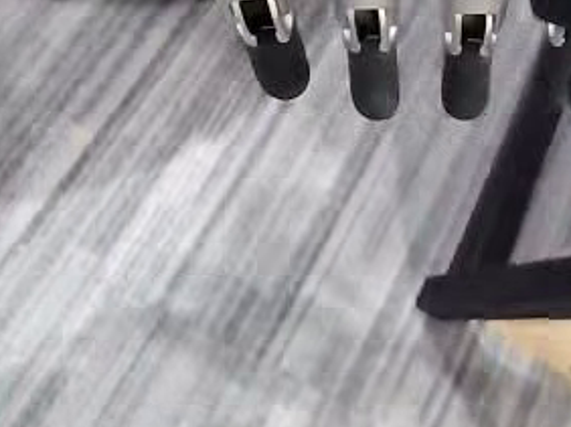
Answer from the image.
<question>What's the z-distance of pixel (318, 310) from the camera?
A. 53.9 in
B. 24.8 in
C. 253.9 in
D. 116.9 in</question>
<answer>B</answer>
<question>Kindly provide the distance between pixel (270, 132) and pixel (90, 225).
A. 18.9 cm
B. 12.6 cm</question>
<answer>A</answer>
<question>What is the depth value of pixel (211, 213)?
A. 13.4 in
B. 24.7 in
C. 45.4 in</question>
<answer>B</answer>
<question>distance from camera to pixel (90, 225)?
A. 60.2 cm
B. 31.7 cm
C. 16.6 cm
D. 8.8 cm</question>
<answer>A</answer>
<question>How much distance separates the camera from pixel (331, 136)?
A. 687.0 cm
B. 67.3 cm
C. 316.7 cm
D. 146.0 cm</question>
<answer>B</answer>
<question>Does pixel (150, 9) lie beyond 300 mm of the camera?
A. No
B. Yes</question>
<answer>B</answer>
